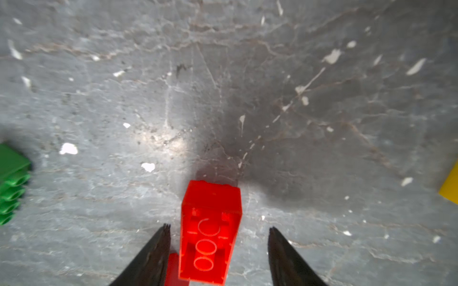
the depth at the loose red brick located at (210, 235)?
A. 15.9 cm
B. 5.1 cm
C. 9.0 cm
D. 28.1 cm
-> C
